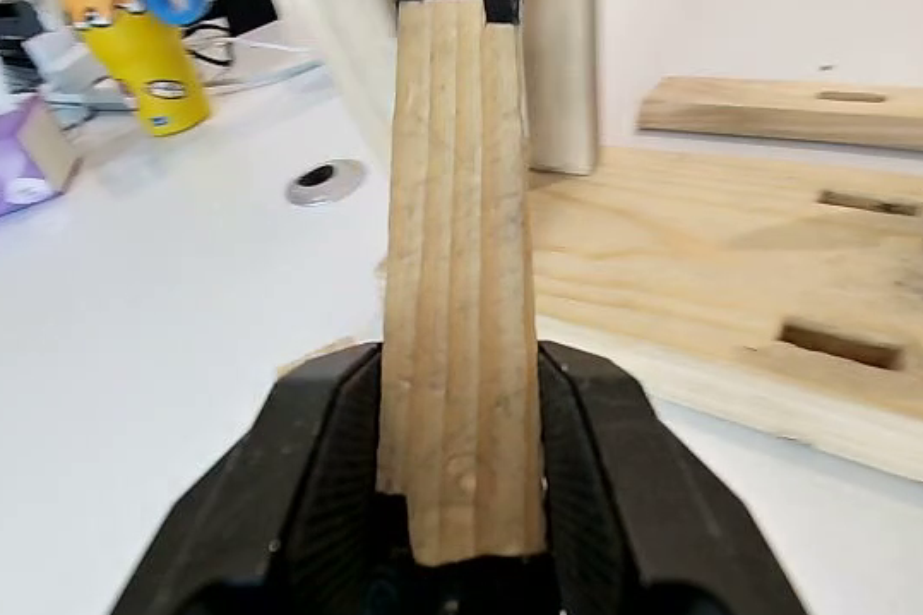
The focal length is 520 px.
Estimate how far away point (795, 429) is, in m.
0.17
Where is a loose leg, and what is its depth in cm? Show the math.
Pixel: (458, 216)
Opposite edges: (388, 260), (532, 253)
Apparent span = √((532 − 388)² + (260 − 253)²) = 144 px
Physical span ≈ 2.7 cm
Distance = focal length × physical span ÷ apparent span = 520 × 2.7 ÷ 144 = 9.8 cm
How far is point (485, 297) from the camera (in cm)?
9.4
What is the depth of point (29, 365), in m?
0.28
